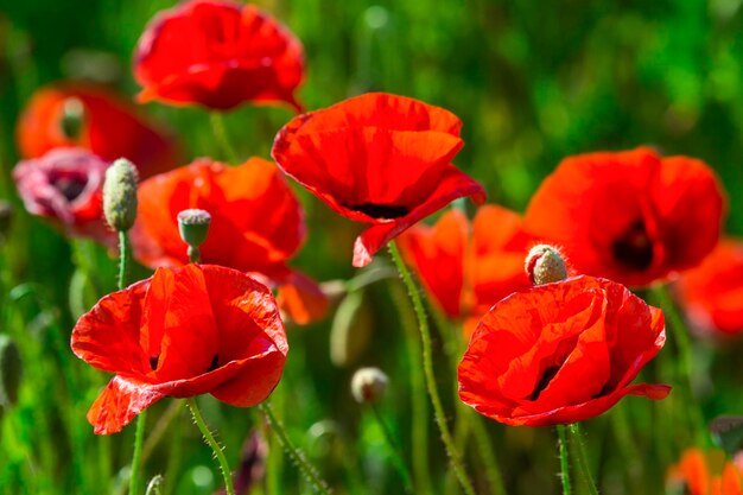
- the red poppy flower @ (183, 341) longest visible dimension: 5.7 cm
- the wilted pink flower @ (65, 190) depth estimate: 75.7 cm
